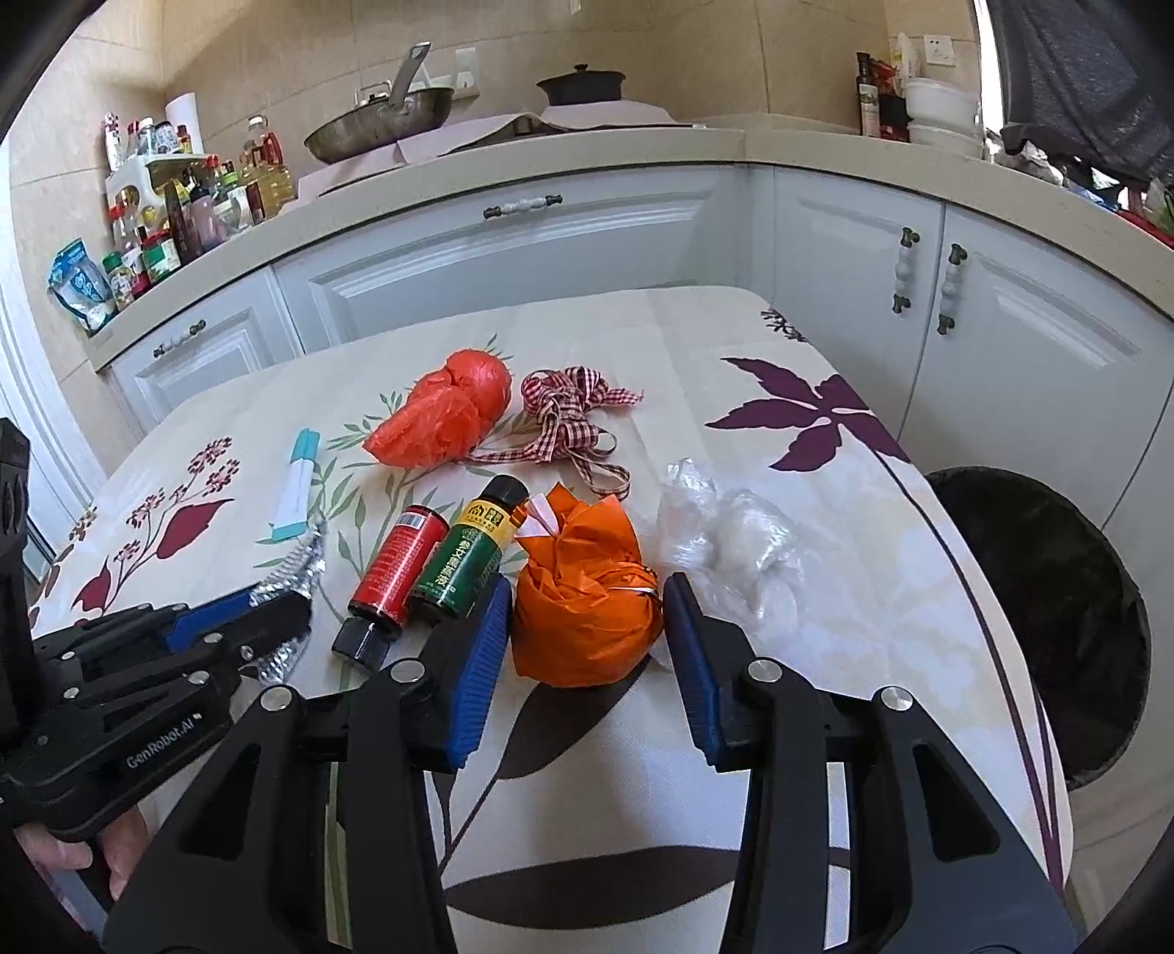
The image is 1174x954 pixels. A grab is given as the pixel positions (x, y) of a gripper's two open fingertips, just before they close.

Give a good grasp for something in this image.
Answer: [[273, 486], [340, 466]]

